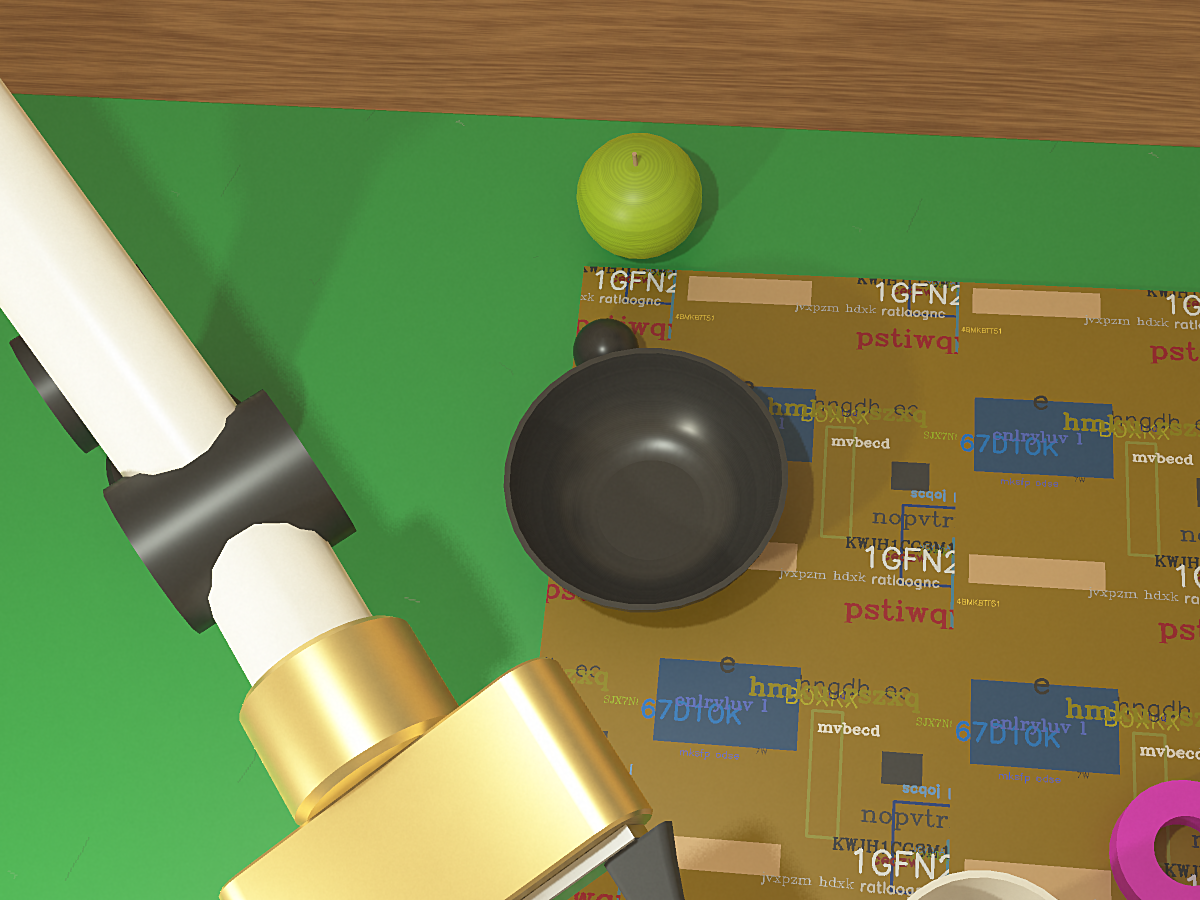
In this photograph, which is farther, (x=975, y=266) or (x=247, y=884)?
(x=975, y=266)

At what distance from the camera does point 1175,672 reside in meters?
0.863

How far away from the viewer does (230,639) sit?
24.26 inches

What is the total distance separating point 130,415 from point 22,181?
0.092m

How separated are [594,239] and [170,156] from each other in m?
0.268

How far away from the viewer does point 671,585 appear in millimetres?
892

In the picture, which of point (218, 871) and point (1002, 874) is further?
point (218, 871)

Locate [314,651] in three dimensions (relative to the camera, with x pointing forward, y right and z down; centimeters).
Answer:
(58.7, -9.5, 6.7)

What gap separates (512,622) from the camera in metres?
0.905

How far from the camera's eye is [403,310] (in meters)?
0.985

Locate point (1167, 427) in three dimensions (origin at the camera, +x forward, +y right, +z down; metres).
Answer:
(0.916, 0.294, -0.012)

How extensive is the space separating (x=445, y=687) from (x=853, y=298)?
1.425 feet

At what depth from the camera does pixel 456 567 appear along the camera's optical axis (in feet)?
3.019

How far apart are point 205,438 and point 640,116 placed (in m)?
1.236

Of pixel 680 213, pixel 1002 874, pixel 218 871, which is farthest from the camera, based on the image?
pixel 680 213

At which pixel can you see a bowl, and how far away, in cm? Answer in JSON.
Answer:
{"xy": [646, 479], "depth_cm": 92.4}

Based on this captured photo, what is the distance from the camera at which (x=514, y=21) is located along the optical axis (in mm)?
1861

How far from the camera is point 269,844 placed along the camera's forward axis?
0.869 m
